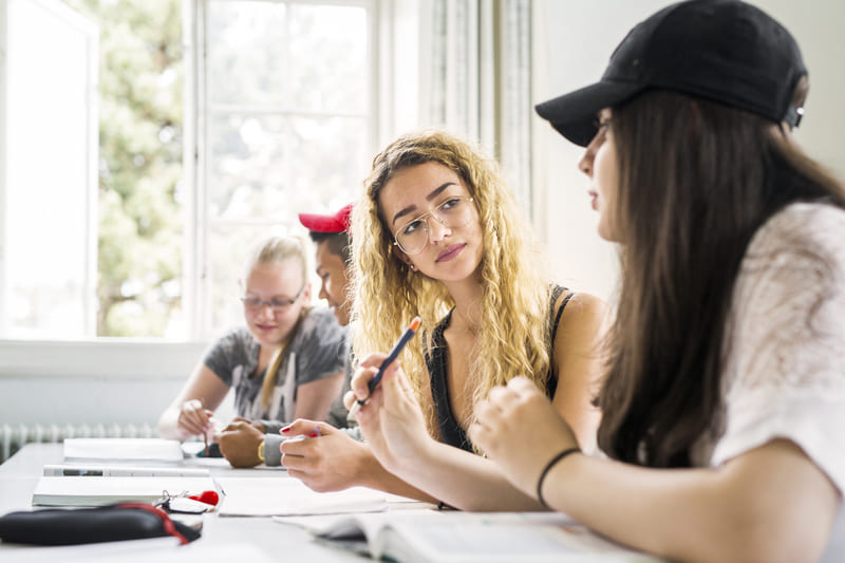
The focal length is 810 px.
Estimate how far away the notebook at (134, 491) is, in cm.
132.7
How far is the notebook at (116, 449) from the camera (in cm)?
202.9
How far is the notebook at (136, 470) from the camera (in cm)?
153.7
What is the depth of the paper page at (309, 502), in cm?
129.2
